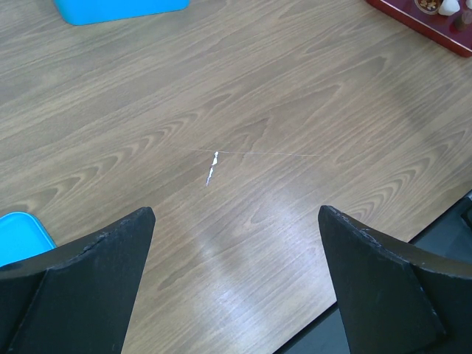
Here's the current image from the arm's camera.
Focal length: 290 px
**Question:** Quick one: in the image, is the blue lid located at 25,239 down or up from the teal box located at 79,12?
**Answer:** Down

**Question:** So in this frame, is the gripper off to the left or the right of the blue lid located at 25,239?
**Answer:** Right

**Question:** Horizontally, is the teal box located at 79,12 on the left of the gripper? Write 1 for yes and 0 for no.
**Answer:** 1

